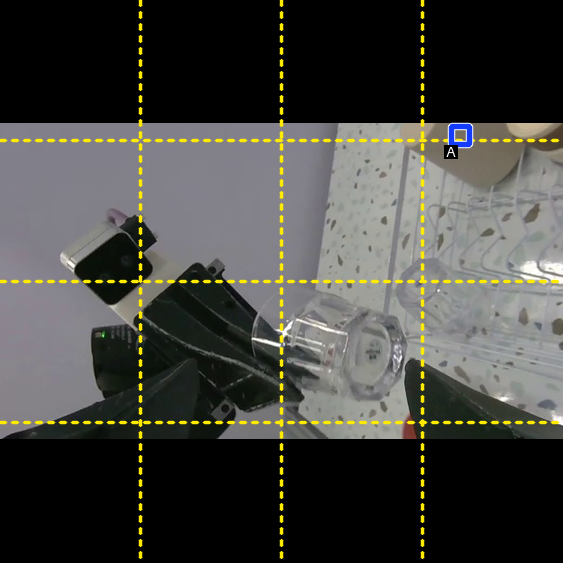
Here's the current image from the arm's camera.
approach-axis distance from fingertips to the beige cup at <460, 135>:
32cm
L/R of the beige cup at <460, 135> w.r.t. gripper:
right
